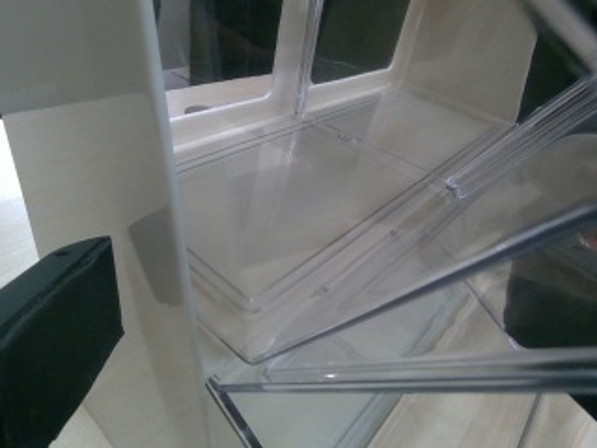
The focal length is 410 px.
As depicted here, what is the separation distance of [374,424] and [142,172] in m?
0.210

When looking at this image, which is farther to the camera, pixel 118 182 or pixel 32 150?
pixel 32 150

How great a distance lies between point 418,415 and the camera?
0.238 m

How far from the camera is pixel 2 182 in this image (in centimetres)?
32.3

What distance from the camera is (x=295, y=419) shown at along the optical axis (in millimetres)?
219

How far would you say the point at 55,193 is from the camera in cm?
9.7

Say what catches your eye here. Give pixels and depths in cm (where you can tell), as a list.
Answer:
- white side wall (107, 187): 7.9 cm
- tilted clear panel (396, 271)

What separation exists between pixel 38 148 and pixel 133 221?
0.132ft

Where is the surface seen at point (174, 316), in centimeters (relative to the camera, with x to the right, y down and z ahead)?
(-2.5, 1.9, 8.0)

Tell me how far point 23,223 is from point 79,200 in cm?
25.5

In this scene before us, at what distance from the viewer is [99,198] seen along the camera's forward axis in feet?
0.271

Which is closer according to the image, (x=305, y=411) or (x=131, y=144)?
(x=131, y=144)

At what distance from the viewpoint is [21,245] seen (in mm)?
273

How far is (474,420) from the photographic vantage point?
0.244 metres

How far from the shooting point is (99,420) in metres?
0.183

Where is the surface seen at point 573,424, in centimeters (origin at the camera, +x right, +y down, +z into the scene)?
(16.7, 12.2, 25.8)

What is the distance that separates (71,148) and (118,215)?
19 mm

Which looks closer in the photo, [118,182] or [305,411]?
[118,182]
